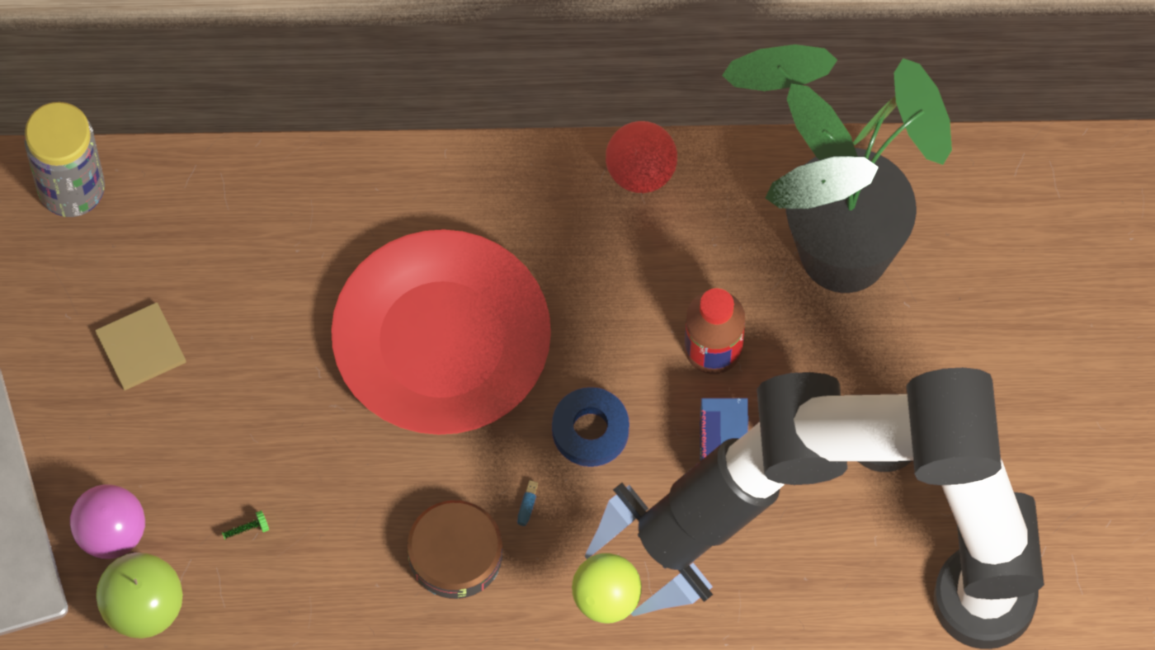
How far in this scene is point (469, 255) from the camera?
173.68 inches

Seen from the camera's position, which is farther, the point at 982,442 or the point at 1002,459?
the point at 1002,459

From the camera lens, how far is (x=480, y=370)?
4384 mm

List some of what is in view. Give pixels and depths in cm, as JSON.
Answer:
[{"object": "can", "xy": [454, 549], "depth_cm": 429.0}, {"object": "jar", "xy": [63, 159], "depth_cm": 431.6}]

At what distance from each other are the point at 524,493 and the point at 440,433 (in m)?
0.094

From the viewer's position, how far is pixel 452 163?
4.461 m

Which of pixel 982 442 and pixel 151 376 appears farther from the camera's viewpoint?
pixel 151 376

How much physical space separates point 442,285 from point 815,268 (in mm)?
347

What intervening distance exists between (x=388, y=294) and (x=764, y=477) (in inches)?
20.66

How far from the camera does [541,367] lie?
4.363 metres

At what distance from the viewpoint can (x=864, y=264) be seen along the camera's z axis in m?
4.312

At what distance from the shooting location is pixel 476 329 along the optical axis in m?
4.398

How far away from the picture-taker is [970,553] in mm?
4125

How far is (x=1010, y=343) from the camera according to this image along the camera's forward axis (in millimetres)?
4399

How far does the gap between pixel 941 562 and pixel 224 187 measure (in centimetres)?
75.3

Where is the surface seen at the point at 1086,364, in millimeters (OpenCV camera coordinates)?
(468, 36, 4392)

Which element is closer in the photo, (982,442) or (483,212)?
(982,442)

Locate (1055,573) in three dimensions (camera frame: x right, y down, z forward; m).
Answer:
(0.432, 0.225, 4.320)
